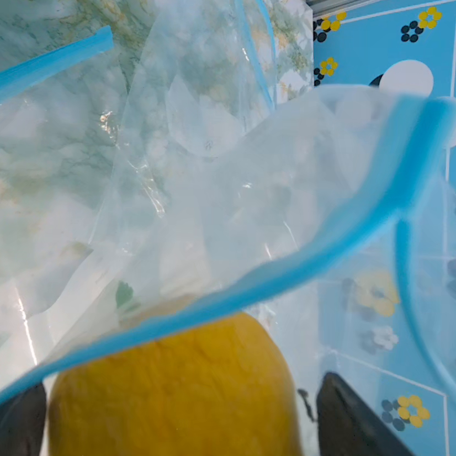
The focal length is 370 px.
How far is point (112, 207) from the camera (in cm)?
30.4
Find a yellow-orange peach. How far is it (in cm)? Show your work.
Position in the image: (173, 422)
Edge pixels: (48, 423), (297, 423)
Apparent span = 297 − 48 = 249 px
Physical span ≈ 5.9 cm
Depth = focal length × physical span / apparent span = 370 × 5.9 / 249 = 8.8 cm
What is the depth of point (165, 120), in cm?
35.7
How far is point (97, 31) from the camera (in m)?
0.293
